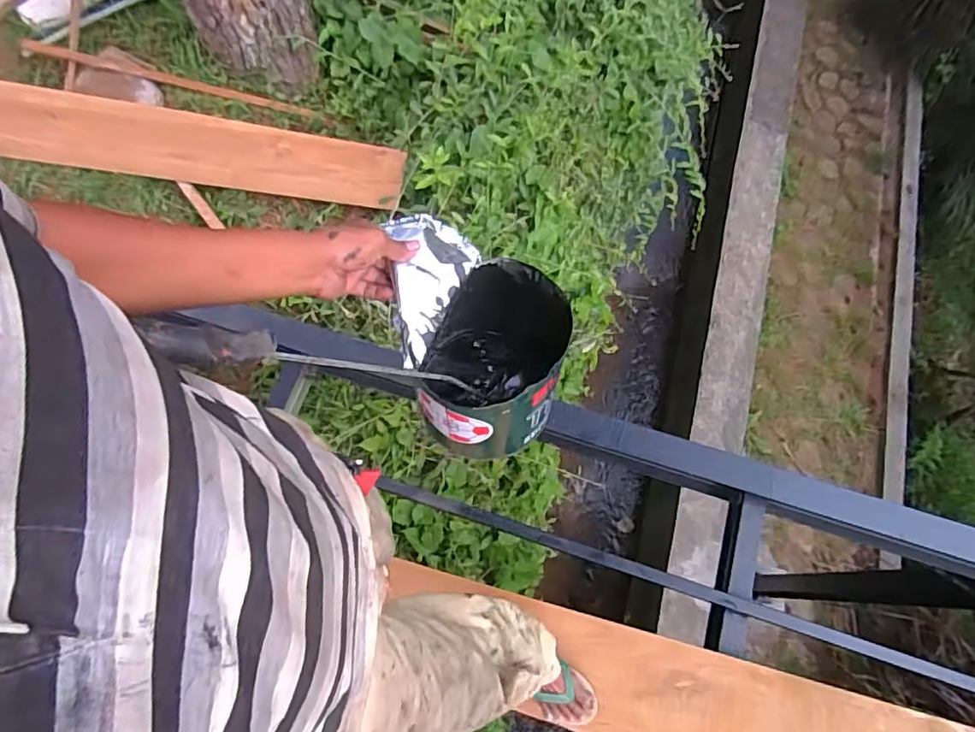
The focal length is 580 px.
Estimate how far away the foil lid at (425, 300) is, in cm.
64.7
